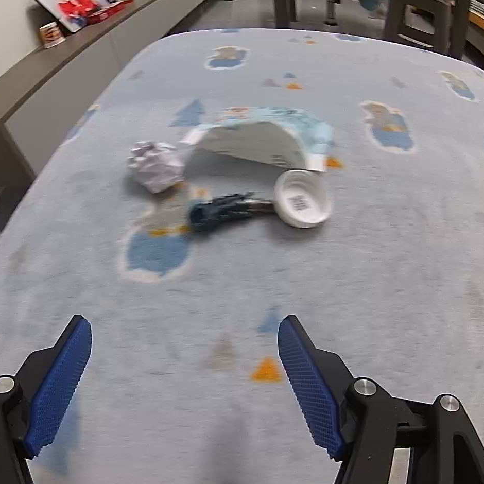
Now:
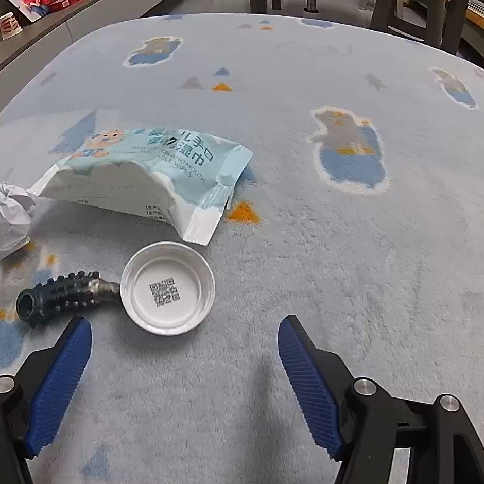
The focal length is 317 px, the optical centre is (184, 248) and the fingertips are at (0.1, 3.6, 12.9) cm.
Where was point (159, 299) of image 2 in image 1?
[296, 207]
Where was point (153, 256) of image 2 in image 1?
[292, 178]
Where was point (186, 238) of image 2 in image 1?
[310, 168]
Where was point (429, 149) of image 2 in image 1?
[441, 128]
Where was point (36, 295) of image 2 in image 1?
[207, 208]
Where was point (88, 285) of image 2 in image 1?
[244, 200]
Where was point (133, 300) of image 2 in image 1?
[283, 205]
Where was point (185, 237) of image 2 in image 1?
[309, 168]
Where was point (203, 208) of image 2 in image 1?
[314, 154]
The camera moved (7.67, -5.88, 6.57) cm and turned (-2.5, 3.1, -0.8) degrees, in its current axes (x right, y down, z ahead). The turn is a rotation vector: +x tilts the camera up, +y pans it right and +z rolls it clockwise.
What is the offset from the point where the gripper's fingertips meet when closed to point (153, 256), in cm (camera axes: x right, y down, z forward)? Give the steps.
Same point in image 1: (292, 178)
Lens distortion: too large to triangulate
Estimated depth ≈ 13.8 cm
Right of the camera = (x − centre x) × depth ÷ focal length = (153 − 184) × 13.8 ÷ 317 = -1.3 cm
Down from the camera = (y − centre y) × depth ÷ focal length = (256 − 248) × 13.8 ÷ 317 = 0.3 cm
Offset = (right, down, depth) − fingertips = (-1.3, 0.3, 13.8) − (0.1, 3.6, 12.9) = (-1.4, -3.3, 0.9) cm
Between the fingers? no
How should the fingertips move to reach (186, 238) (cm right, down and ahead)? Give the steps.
Same point in image 1: (310, 168)
Lens distortion: too large to triangulate
Estimated depth ≈ 14.0 cm
Right of the camera = (x − centre x) × depth ÷ focal length = (186 − 184) × 14.0 ÷ 317 = 0.1 cm
Down from the camera = (y − centre y) × depth ÷ focal length = (238 − 248) × 14.0 ÷ 317 = -0.4 cm
Offset = (right, down, depth) − fingertips = (0.1, -0.4, 14.0) − (0.1, 3.6, 12.9) = (0.0, -4.0, 1.1) cm
Between the fingers? no
